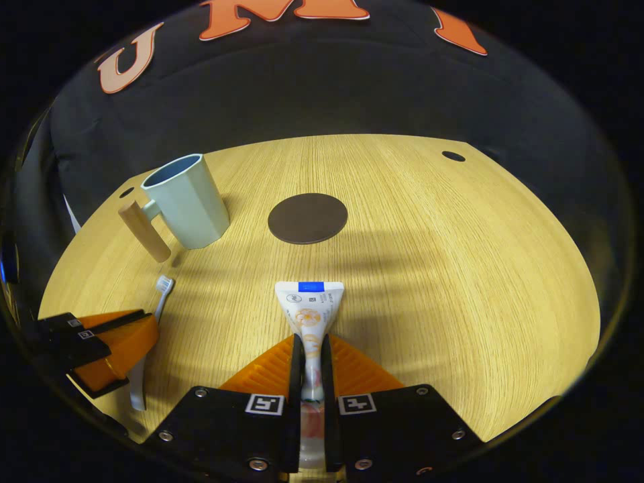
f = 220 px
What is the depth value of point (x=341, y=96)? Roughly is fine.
37 centimeters
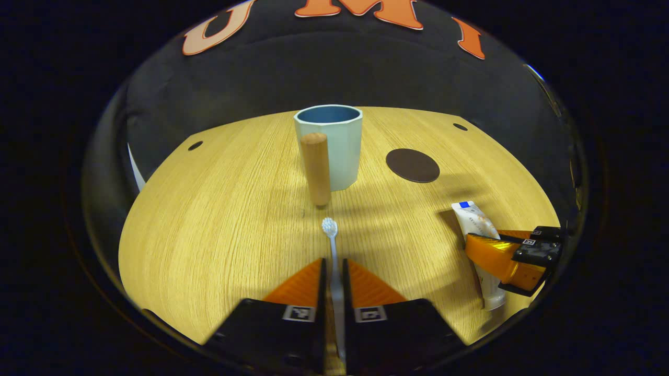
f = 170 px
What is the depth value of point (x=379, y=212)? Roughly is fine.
18 centimeters
